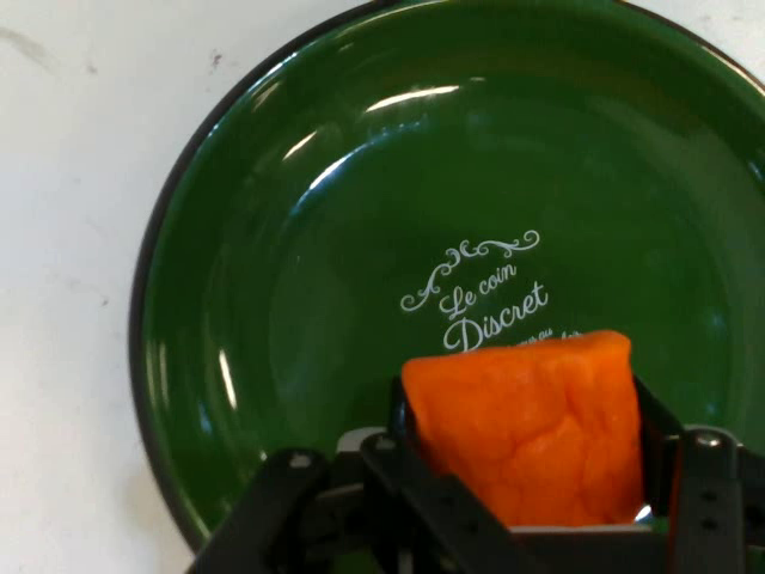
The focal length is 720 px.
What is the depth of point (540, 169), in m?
0.255
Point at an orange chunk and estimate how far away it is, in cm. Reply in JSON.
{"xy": [526, 425], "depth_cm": 15.4}
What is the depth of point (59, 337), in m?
0.252
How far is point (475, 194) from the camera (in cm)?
25.5
